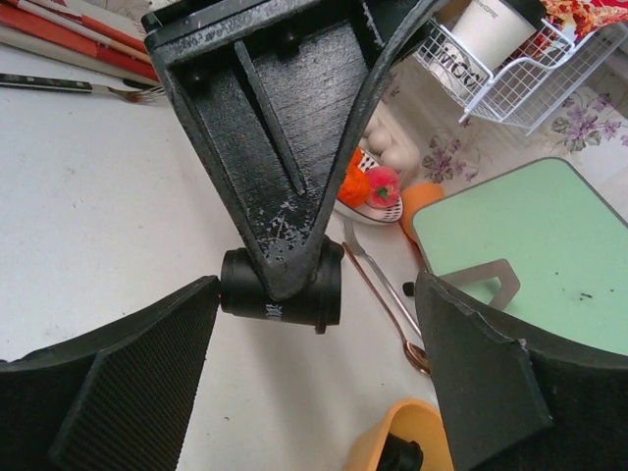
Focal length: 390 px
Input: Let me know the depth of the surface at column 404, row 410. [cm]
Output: Approximately 33.3cm.
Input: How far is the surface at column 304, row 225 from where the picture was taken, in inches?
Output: Approximately 4.6in.
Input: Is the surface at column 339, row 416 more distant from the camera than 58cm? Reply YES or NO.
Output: NO.
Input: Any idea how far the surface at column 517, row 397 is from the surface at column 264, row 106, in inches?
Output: Approximately 3.6in.
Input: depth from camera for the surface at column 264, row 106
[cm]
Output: Approximately 10.7cm.
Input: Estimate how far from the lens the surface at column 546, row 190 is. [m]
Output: Approximately 0.527m.
